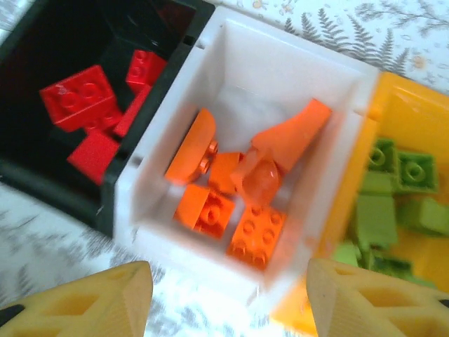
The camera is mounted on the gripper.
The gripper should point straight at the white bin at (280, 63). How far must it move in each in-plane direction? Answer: right 40 millimeters; up 57 millimeters
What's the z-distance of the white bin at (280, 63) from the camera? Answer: 199 millimeters
